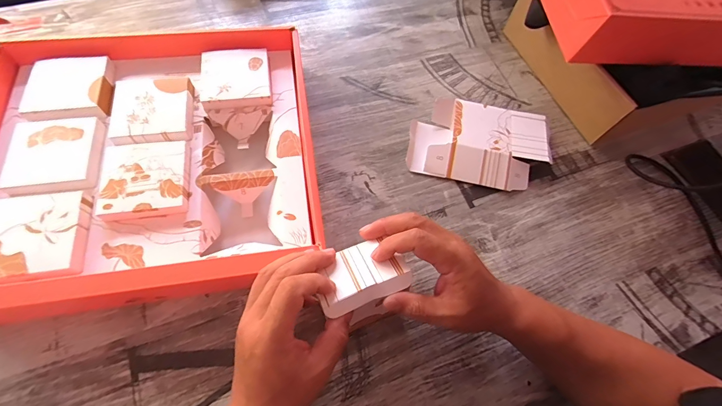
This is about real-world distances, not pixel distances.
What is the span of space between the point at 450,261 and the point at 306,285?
12.6cm

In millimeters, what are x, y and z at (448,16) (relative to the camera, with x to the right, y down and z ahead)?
(154, -330, 611)

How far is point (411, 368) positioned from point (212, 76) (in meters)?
0.427

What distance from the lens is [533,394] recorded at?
370 millimetres

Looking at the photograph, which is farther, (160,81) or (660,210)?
(660,210)

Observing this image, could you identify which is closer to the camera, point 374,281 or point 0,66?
point 374,281

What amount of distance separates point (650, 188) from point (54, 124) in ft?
2.542

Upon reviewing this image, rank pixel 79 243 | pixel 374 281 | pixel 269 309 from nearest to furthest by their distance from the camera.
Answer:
1. pixel 269 309
2. pixel 374 281
3. pixel 79 243

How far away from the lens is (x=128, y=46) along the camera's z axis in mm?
467

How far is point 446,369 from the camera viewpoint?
0.374 m

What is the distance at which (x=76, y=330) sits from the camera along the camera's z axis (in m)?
0.364

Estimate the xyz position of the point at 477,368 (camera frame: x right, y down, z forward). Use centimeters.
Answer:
(12.7, 18.0, 37.6)

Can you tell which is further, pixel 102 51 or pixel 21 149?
pixel 102 51

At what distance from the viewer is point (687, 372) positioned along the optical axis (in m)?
0.321

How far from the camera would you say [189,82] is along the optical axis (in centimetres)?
44.5

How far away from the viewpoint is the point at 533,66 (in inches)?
22.17

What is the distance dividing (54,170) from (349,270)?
34.3cm

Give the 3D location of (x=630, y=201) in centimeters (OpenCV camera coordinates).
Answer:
(37.9, -0.2, 48.7)

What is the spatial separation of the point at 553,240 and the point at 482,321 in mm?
206

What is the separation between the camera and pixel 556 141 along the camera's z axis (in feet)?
1.684

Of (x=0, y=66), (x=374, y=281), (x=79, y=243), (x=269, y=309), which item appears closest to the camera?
(x=269, y=309)

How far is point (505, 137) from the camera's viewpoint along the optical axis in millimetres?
489

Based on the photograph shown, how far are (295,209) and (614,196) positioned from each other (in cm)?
43.9
